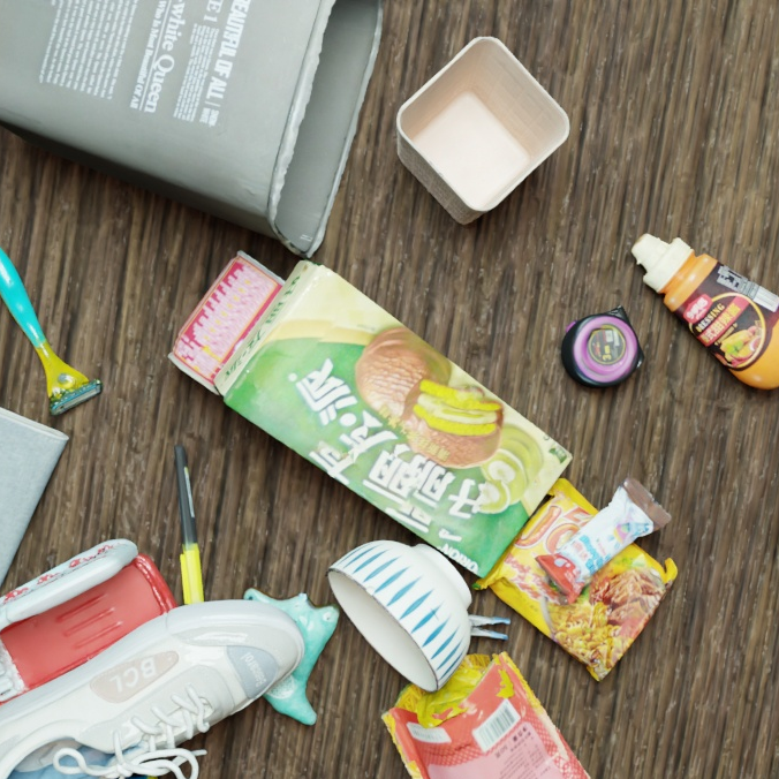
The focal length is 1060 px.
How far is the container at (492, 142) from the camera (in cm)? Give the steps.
Edges: (419, 181), (533, 76)
True size ≈ 10.9 cm
Apparent size = √((533 - 419)² + (181 - 76)²) = 155 px
Distance = focal length × true size / apparent size = 1060 × 10.9 / 155 = 74.5 cm
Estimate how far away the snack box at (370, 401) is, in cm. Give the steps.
Edges: (257, 321), (528, 520)
True size ≈ 23.9 cm
Apparent size = √((528 - 257)² + (520 - 321)²) = 336 px
Distance = focal length × true size / apparent size = 1060 × 23.9 / 336 = 75.4 cm
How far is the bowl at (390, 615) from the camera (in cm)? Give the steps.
Edges: (348, 551), (455, 669)
True size ≈ 11.6 cm
Apparent size = √((455 - 348)² + (669 - 551)²) = 159 px
Distance = focal length × true size / apparent size = 1060 × 11.6 / 159 = 77.3 cm
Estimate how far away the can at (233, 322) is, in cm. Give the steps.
Edges: (260, 263), (190, 377)
True size ≈ 9.8 cm
Apparent size = √((260 - 190)² + (377 - 263)²) = 134 px
Distance = focal length × true size / apparent size = 1060 × 9.8 / 134 = 77.5 cm
